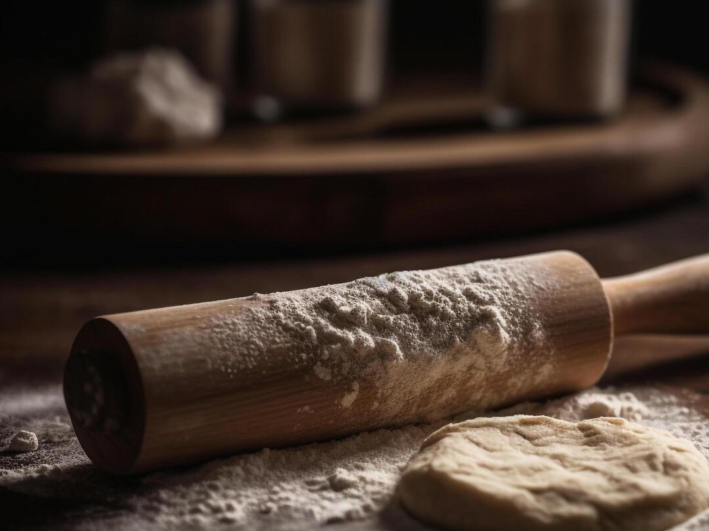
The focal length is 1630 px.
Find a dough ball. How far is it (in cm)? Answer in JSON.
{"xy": [556, 478], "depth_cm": 54.2}
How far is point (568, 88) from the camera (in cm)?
96.9
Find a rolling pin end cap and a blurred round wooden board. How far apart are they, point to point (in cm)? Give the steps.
Rolling pin end cap: pixel (103, 397), depth ≈ 55.6 cm
Blurred round wooden board: pixel (388, 173), depth ≈ 83.6 cm
Difference across the image ≈ 13.1 cm
Depth difference = 83.6 - 55.6 = 28.0 cm
Total distance = sqrt(difference across the image^2 + depth difference^2) = sqrt(13.1^2 + 28.0^2) = 30.9 cm
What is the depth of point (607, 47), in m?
0.965
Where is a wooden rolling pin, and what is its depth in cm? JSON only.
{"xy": [498, 352], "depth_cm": 61.0}
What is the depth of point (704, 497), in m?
0.546
